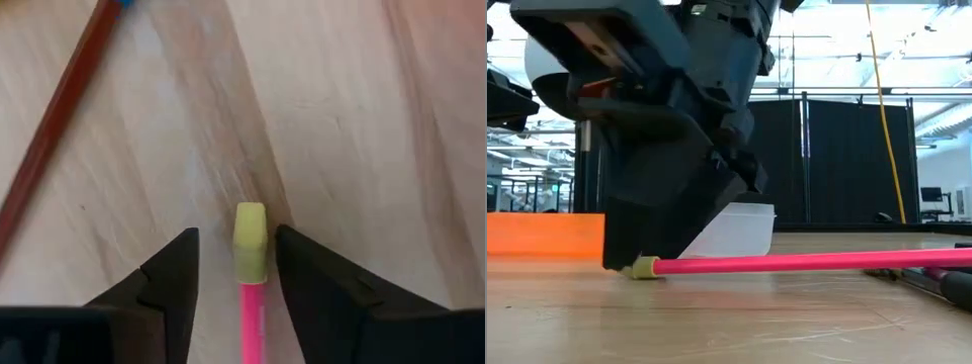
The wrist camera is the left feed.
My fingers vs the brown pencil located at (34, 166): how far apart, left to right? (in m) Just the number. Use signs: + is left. +0.081
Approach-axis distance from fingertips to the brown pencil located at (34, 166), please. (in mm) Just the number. 30
